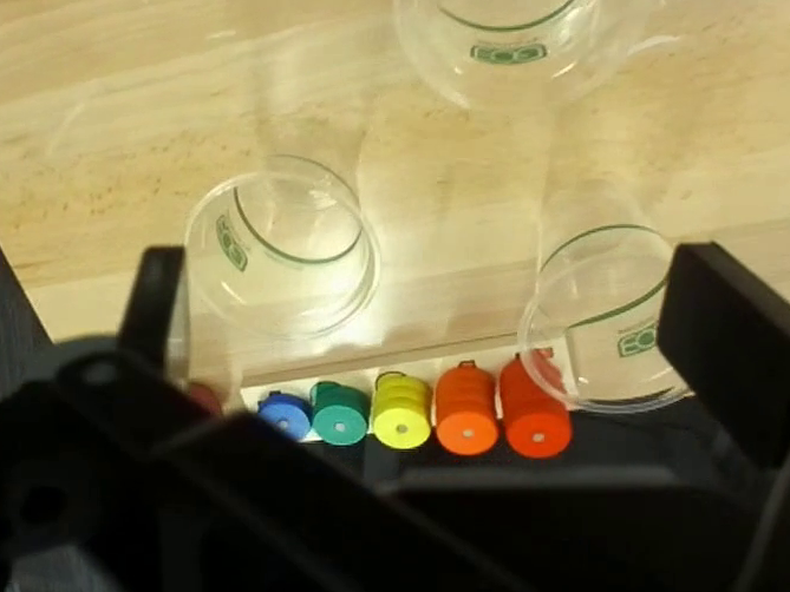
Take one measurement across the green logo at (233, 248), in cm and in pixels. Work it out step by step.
Actual size ≈ 3.7 cm
Edges: (217, 220), (245, 270)
Size in the image = √((245 - 217)² + (270 - 220)²) = 57 px
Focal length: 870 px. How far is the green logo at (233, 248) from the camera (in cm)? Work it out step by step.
Distance = focal length · actual size / size in the image = 870 · 3.7 / 57 = 56.5 cm
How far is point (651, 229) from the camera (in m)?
0.488
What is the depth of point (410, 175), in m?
0.494
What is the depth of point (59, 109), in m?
0.511
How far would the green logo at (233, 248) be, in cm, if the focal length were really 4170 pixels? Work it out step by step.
Distance = focal length · actual size / size in the image = 4170 · 3.7 / 57 = 270.7 cm
